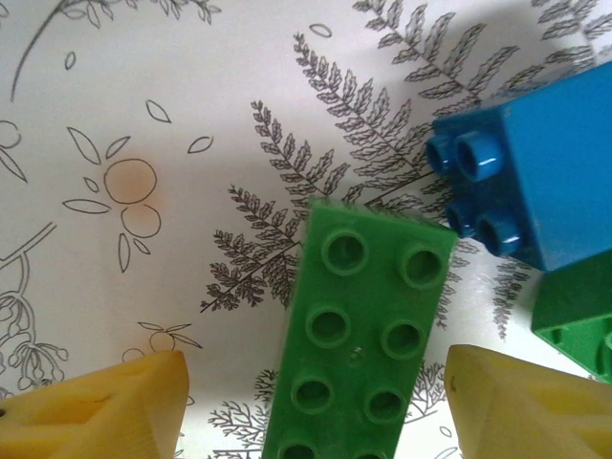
Operator: Work out how much the end effector should move sideways and vertically to point at the long green studded plastic brick at pixel <359, 335>. (in cm) Leave out the unit. Positive means right and up.
Robot: 0.9, 1.6
Operator: what depth is the long green studded plastic brick at pixel <359, 335> at
(in cm) Leave out the unit.
Robot: 8.1
